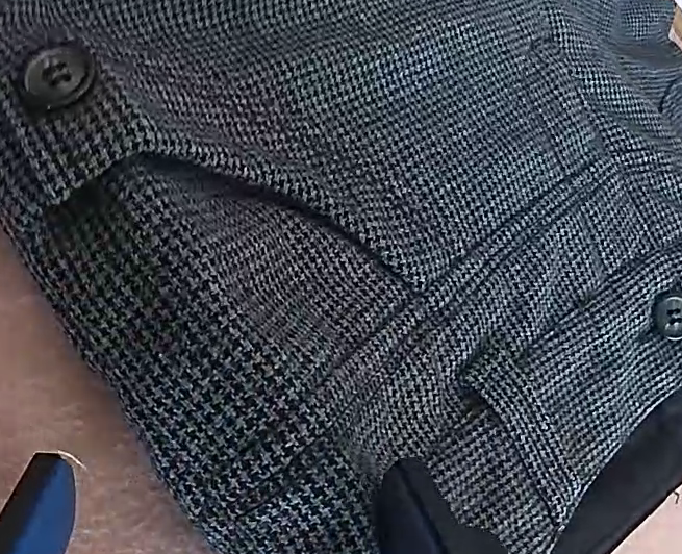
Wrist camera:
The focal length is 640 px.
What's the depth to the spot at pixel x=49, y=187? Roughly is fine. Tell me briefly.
Maybe 5 inches.
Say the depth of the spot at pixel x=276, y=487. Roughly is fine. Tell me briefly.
Depth: 4 inches.
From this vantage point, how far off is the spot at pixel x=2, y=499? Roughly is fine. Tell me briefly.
4 inches or so.
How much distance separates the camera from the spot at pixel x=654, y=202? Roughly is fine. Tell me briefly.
The camera is 9 inches from the spot at pixel x=654, y=202.
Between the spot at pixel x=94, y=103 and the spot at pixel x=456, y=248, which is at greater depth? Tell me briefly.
Farther: the spot at pixel x=456, y=248
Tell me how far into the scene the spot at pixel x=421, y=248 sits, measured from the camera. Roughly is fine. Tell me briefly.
Roughly 7 inches.
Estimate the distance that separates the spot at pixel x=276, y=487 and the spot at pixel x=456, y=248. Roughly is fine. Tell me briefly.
About 4 inches.
